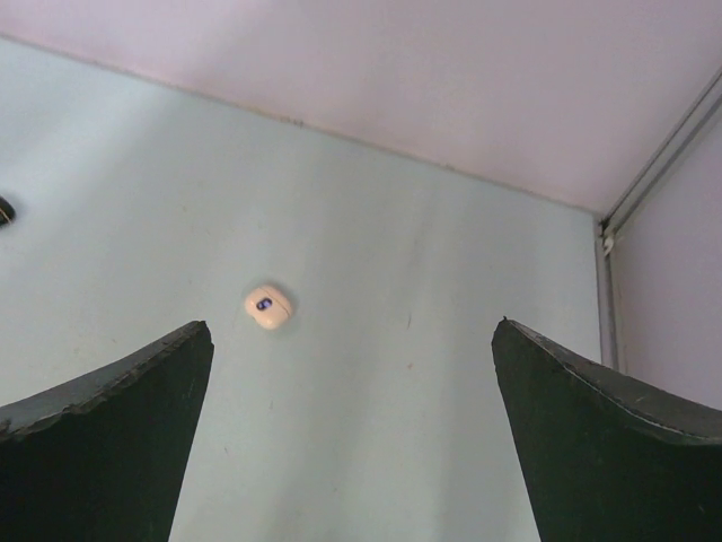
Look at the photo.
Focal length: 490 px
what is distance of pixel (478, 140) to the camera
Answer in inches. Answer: Roughly 30.4 in.
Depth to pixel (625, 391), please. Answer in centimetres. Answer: Close to 8.9 cm.
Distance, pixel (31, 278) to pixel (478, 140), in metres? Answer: Just about 0.648 m.
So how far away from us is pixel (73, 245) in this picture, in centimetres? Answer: 59.0 cm or so.
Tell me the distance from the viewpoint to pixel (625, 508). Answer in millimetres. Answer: Roughly 79 mm.
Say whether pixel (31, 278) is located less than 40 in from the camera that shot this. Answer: yes
